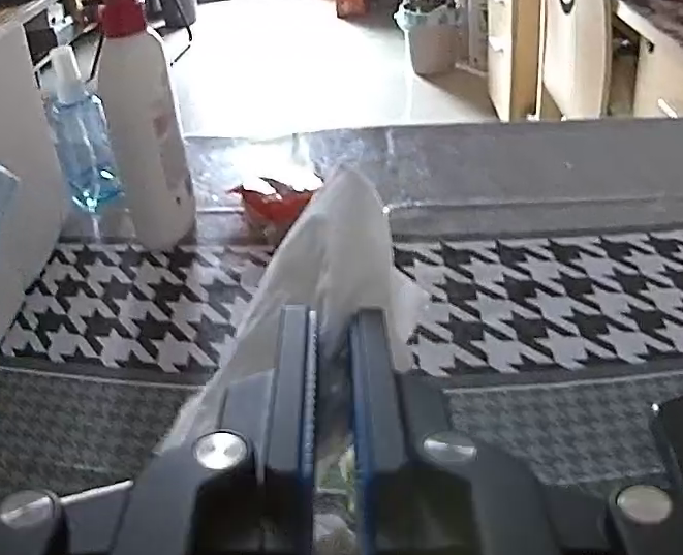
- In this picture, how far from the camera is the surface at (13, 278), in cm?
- approx. 37.0 cm
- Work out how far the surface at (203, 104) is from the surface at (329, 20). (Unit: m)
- approx. 1.134 m
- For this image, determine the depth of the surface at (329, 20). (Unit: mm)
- approx. 3209 mm
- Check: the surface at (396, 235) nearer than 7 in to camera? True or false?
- false
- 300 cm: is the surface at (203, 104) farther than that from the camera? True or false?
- false
